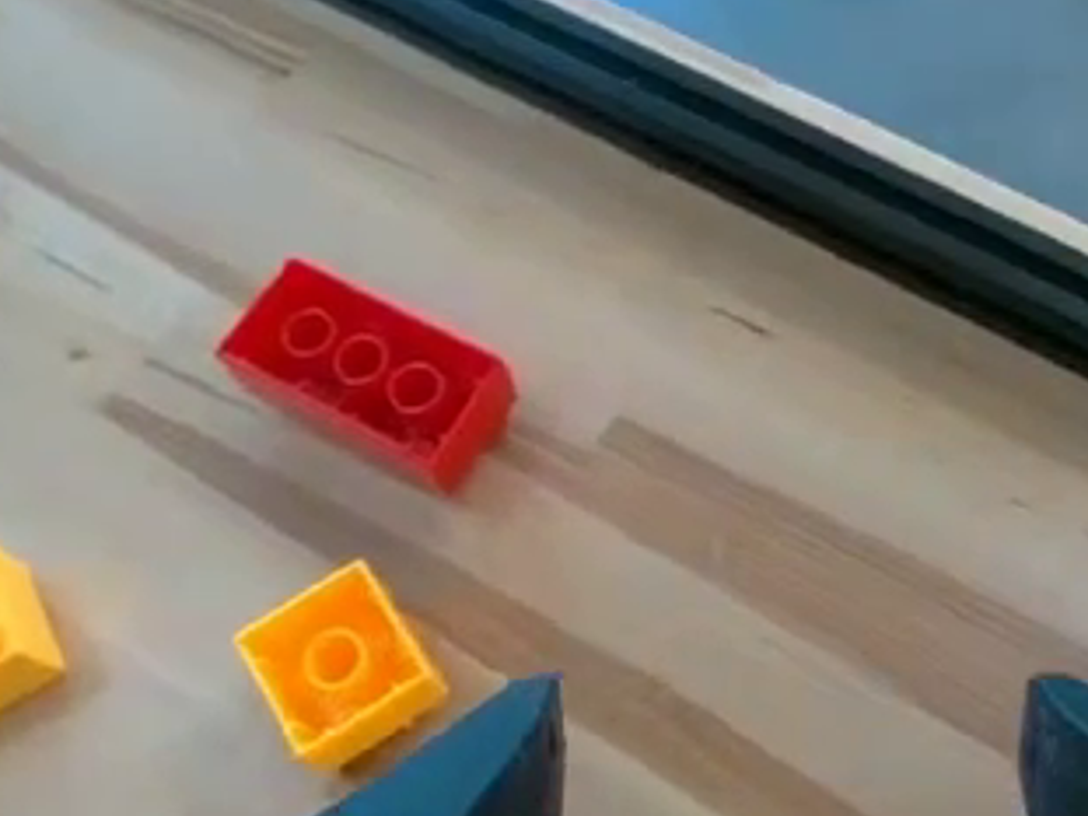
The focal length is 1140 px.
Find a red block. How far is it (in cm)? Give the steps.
Location: (362, 365)
Opposite edges: (246, 312), (496, 437)
Apparent size = √((496 - 246)² + (437 - 312)²) = 280 px
Actual size ≈ 6.7 cm
Distance = focal length · actual size / apparent size = 1140 · 6.7 / 280 = 27.3 cm
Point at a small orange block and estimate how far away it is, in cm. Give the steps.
Location: (351, 684)
Opposite edges: (294, 597), (383, 739)
Apparent size = √((383 - 294)² + (739 - 597)²) = 168 px
Actual size ≈ 3.6 cm
Distance = focal length · actual size / apparent size = 1140 · 3.6 / 168 = 24.4 cm
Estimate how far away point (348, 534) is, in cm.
27.6
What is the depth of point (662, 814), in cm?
24.9
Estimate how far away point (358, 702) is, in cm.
24.1
